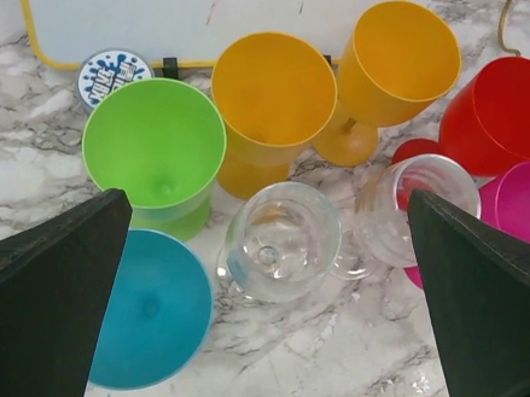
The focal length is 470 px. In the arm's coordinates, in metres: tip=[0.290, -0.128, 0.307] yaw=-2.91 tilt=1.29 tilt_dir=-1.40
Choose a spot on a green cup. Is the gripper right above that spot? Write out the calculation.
Green cup: at (153, 139)
Spot straight below the gripper: (231, 265)
Error right in the image: about -0.058 m
Error up in the image: about 0.096 m
Image right, in the arm's axes = (cos(yaw), sin(yaw)) = (cos(-2.91), sin(-2.91)) = (-0.973, -0.230)
Image up, in the arm's axes = (-sin(yaw), cos(yaw)) = (0.230, -0.973)
Move = error right * image right + error up * image up = -0.058 * (-0.973, -0.230) + 0.096 * (0.230, -0.973) = (0.079, -0.080) m
New position = tip + move = (0.290, -0.128) + (0.079, -0.080) = (0.369, -0.208) m
Distance to move = sqrt(0.079^2 + (-0.080)^2) = 0.112 m
Lined up (within 0.02 m)? 0.112 >= 0.02, so no
